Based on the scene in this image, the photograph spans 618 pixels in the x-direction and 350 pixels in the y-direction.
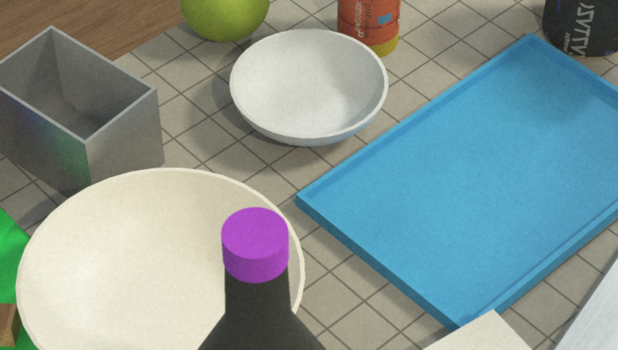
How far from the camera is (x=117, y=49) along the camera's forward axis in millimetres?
2036

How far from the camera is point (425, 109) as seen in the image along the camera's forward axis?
3.483 feet

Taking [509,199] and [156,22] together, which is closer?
[509,199]

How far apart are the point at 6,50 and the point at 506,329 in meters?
1.32

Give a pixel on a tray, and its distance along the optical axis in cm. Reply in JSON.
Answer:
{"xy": [481, 184], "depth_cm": 102.1}

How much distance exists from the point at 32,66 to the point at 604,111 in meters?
0.45

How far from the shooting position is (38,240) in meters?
0.93

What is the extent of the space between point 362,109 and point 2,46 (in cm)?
110.5

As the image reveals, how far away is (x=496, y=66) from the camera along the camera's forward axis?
110.5cm

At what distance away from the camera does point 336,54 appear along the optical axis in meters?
1.10

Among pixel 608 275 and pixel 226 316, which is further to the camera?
pixel 608 275

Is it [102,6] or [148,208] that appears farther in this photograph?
[102,6]

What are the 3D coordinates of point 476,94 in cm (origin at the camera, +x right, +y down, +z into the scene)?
(13.5, -6.5, 108.7)

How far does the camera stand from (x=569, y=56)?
3.682 feet

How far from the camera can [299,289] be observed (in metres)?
0.90

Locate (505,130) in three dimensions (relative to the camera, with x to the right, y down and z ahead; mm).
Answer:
(154, -35, 1060)

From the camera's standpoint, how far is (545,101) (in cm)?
108.2

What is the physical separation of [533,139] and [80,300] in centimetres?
37.0
